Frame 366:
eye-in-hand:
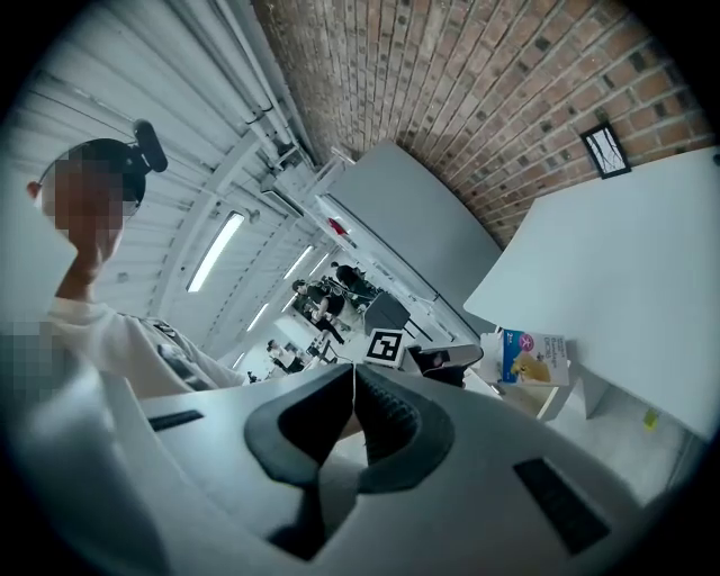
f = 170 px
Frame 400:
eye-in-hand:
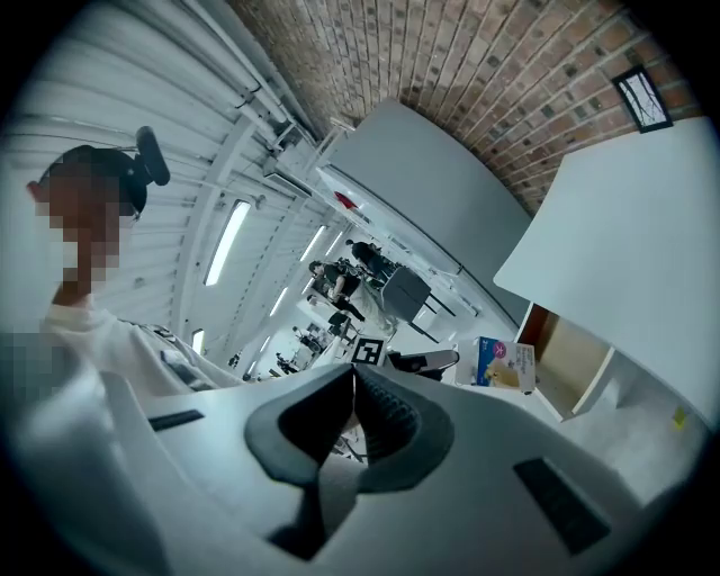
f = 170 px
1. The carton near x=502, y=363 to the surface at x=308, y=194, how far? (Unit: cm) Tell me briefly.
Just about 340.7 cm.
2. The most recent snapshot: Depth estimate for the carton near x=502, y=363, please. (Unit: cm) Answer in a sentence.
It's about 23.4 cm away.
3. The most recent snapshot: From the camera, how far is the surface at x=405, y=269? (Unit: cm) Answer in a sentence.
I'd estimate 144.2 cm.
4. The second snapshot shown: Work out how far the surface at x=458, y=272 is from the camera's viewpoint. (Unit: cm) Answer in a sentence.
It's roughly 77.1 cm from the lens.
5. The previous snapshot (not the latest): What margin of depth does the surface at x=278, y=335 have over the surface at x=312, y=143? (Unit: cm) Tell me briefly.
Around 202.9 cm deeper.
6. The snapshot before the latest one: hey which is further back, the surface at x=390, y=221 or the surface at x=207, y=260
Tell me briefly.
Looks like the surface at x=207, y=260.
